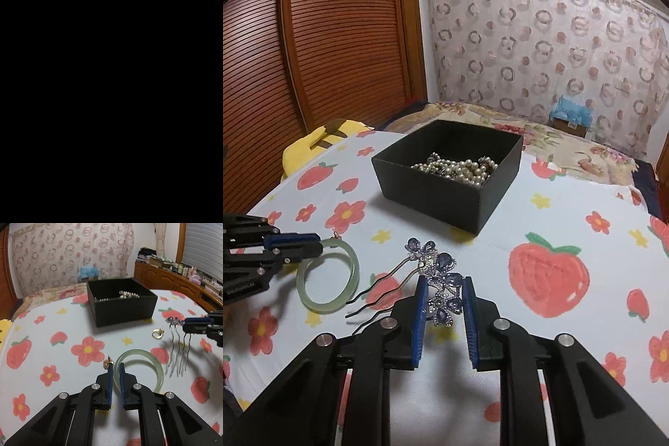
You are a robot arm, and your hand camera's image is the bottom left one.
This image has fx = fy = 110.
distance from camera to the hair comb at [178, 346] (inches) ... 6.8
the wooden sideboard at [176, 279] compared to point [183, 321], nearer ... point [183, 321]
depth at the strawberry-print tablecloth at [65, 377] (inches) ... 5.2
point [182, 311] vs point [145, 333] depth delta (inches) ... 2.9
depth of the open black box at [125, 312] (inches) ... 7.7
